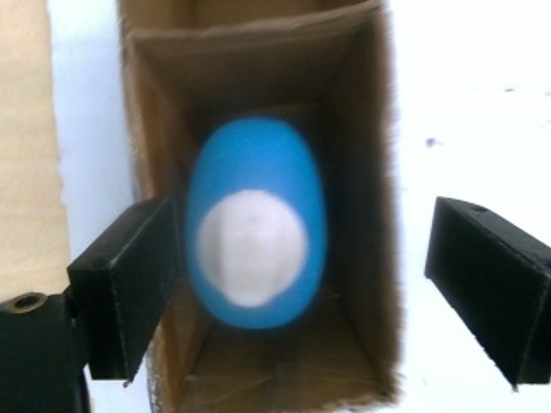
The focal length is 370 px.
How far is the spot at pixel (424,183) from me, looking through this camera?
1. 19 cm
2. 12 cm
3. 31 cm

3

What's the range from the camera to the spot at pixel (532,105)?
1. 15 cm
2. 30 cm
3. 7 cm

2

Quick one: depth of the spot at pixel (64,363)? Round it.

5 cm

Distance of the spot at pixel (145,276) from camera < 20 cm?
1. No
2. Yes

2

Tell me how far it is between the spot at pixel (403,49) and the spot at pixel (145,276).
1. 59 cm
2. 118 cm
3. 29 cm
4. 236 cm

3

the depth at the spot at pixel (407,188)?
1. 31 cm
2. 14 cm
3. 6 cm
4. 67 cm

1

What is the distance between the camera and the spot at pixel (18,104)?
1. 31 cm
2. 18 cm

1

